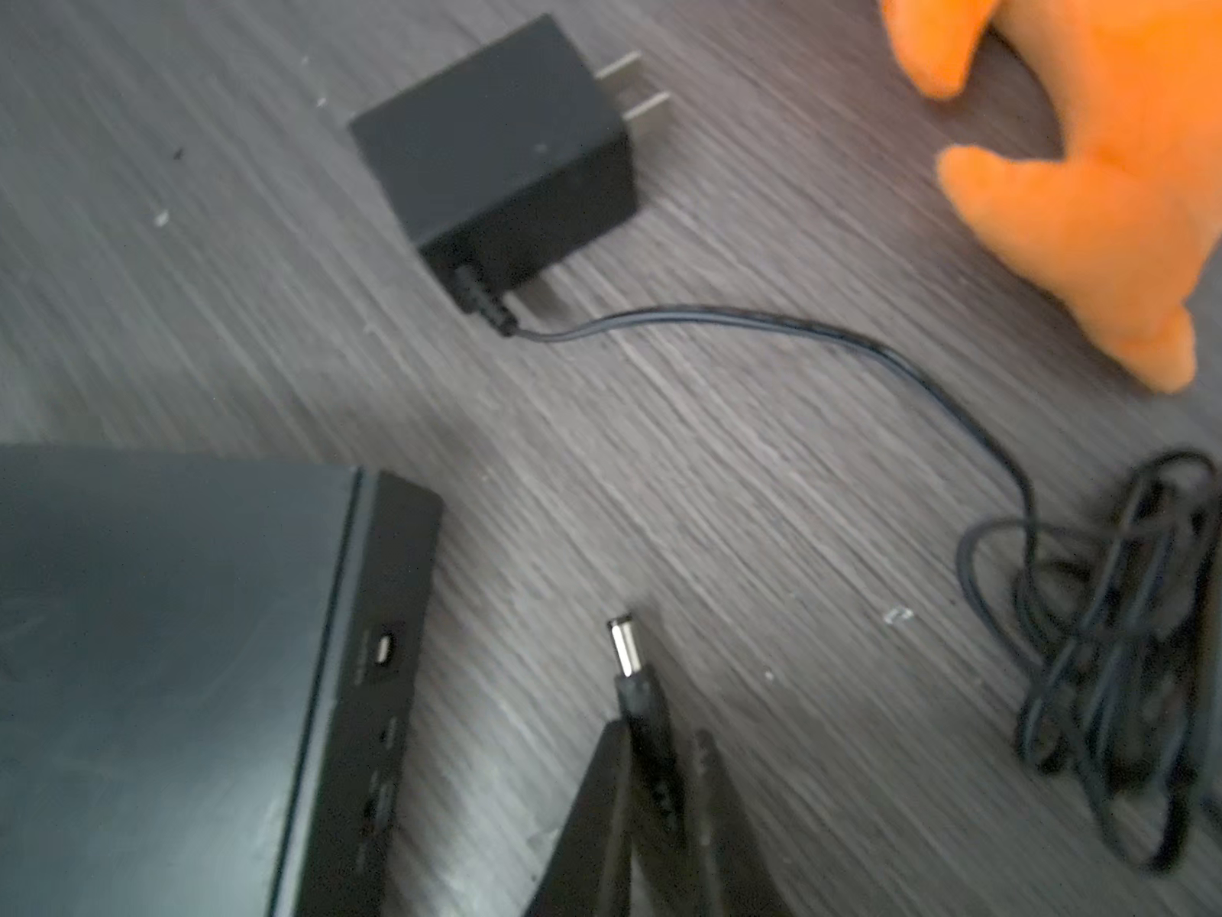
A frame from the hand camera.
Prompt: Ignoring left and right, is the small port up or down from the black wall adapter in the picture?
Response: Down.

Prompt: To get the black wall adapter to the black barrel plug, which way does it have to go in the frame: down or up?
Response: Down.

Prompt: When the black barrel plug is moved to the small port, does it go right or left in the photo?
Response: Left.

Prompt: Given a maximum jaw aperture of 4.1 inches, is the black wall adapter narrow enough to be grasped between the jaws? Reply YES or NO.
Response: YES.

